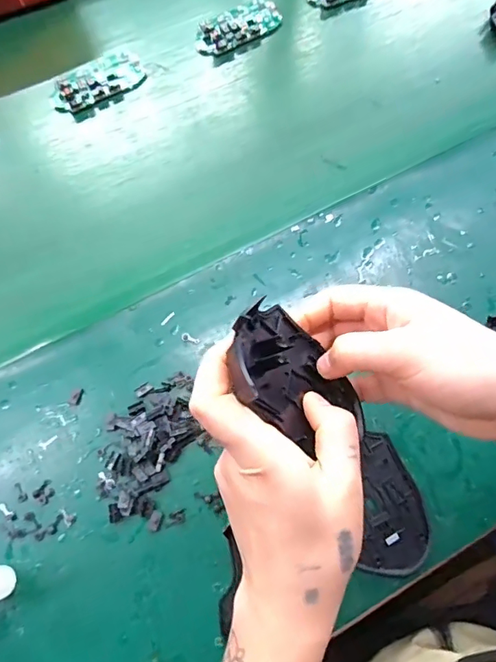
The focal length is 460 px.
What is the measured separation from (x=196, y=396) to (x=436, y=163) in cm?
36.9

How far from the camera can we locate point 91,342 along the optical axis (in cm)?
39.4

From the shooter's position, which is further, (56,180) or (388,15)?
(388,15)

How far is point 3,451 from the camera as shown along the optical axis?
362 millimetres

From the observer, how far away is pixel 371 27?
530mm

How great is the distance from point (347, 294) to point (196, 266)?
0.621 ft

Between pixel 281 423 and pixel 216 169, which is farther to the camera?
pixel 216 169

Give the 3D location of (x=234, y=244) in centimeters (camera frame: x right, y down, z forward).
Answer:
(-1.2, -7.9, 42.5)

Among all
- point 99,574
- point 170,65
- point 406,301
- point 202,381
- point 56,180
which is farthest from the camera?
point 170,65

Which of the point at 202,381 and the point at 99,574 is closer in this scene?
the point at 202,381

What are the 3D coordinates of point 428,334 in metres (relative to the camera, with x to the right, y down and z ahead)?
(0.093, 0.002, 0.235)

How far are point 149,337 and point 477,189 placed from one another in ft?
1.10

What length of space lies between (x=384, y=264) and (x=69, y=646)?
1.276 feet

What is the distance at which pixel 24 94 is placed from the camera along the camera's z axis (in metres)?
0.48

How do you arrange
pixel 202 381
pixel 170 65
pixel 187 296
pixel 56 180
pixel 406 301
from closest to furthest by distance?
pixel 202 381, pixel 406 301, pixel 187 296, pixel 56 180, pixel 170 65

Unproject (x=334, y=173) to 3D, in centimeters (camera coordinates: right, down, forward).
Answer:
(8.5, -15.3, 45.3)

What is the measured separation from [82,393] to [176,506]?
117mm

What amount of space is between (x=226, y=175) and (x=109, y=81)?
0.16 meters

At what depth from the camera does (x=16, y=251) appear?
0.44 metres

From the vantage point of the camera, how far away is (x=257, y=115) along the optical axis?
1.569ft

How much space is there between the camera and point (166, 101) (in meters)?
0.48

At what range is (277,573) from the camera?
0.22 meters

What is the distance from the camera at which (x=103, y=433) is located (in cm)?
36.6
